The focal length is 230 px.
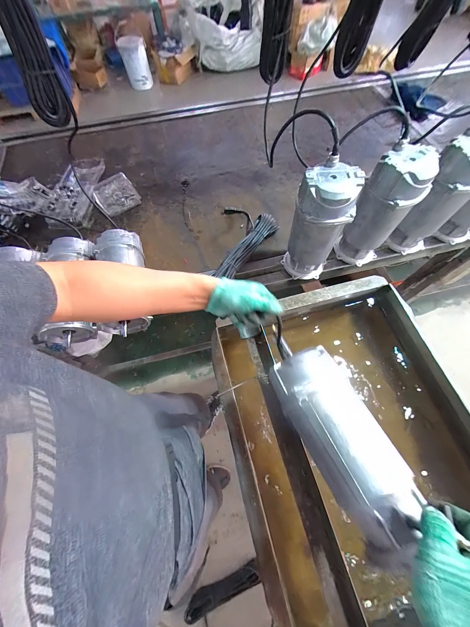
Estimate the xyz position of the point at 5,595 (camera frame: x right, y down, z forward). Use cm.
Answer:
(-13.8, 16.9, 13.7)

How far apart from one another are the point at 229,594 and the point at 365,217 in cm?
159.8

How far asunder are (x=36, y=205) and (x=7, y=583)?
3.661ft

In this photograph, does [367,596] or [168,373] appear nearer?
[367,596]

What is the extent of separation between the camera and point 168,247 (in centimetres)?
85.0

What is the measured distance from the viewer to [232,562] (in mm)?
1045

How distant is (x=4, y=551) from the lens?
14.4 centimetres

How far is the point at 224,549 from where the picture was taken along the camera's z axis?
1070mm

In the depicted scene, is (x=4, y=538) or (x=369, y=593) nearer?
(x=4, y=538)

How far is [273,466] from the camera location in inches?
22.95

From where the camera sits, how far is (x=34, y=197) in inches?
34.77

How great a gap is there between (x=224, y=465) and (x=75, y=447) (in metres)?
1.186

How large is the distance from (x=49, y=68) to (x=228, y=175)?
614 millimetres

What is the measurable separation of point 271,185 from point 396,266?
1391 mm

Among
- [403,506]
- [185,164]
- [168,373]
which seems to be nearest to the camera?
[403,506]

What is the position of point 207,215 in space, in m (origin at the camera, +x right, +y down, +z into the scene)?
(-0.108, -0.381, 0.891)

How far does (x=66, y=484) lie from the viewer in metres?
0.199

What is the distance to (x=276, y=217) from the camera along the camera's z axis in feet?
2.987

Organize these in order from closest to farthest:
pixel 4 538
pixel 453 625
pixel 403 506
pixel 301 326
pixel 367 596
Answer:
pixel 4 538 < pixel 453 625 < pixel 403 506 < pixel 367 596 < pixel 301 326

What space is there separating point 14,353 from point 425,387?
3.002 feet

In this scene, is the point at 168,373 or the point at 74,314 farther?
the point at 168,373

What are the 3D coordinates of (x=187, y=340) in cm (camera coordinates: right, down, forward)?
(-33.1, 18.5, 158.5)

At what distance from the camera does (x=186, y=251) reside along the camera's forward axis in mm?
844
